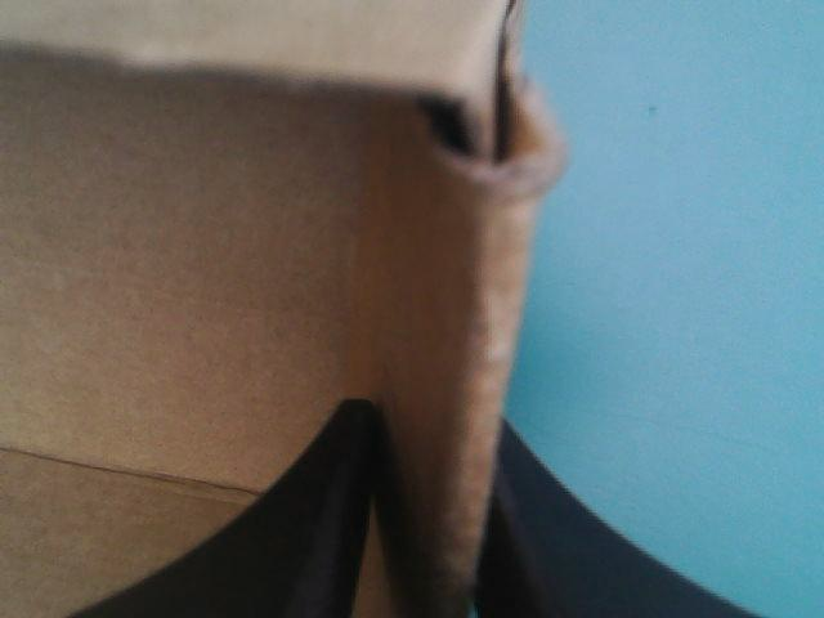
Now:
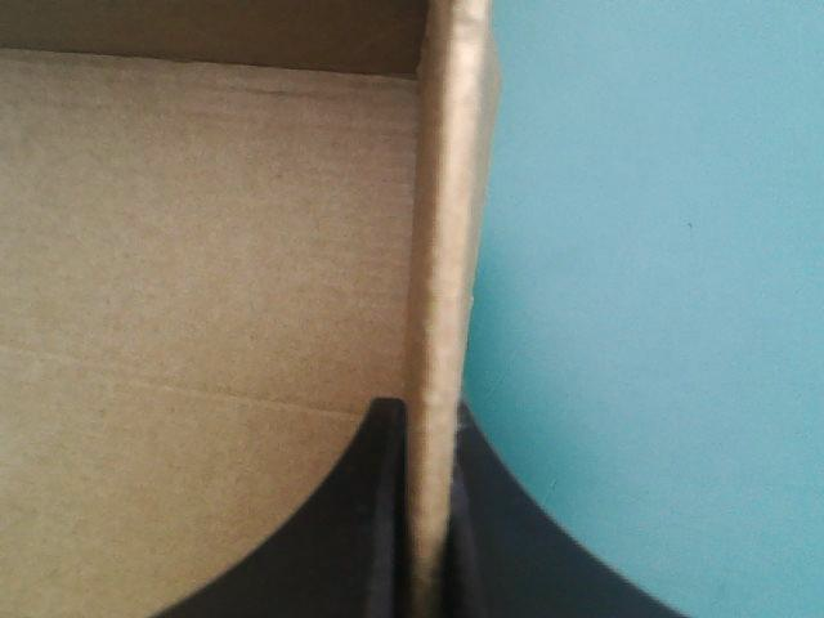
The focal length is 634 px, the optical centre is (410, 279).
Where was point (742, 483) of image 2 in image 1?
[638, 419]
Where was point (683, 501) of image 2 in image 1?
[567, 434]
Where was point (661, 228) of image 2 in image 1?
[593, 102]
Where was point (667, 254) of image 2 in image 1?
[596, 137]
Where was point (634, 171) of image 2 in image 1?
[571, 20]
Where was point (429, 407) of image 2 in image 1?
moved
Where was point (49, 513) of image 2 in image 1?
out of view
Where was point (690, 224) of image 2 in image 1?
[631, 99]
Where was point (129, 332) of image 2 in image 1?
out of view
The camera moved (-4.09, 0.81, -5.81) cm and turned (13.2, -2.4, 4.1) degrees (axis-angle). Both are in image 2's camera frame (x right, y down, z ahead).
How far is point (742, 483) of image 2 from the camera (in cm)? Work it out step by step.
Same point in image 1: (638, 419)
Lens distortion: small
Corrected for the turn = (638, 419) rotated by (-13.2, 2.4, -4.1) degrees = (704, 567)
Parallax in y = 567 - 483 = 84 px
Pixels from centre = 567 - 279 = 288 px
Depth = (focal length * move down - pixels from centre * move ahead) / parallax = (634 * 0.81 - 288 * (-5.81)) / 84 = (513.54 - (-1673.28)) / 84 = 2186.82 / 84 = 26.0 cm
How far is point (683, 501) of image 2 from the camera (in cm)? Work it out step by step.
Same point in image 1: (567, 434)
Lens distortion: small
Corrected for the turn = (567, 434) rotated by (-13.2, 2.4, -4.1) degrees = (628, 590)
Parallax in y = 590 - 501 = 89 px
Pixels from centre = 590 - 279 = 311 px
Depth = (focal length * move down - pixels from centre * move ahead) / parallax = (634 * 0.81 - 311 * (-5.81)) / 89 = (513.54 - (-1806.91)) / 89 = 2320.45 / 89 = 26.1 cm
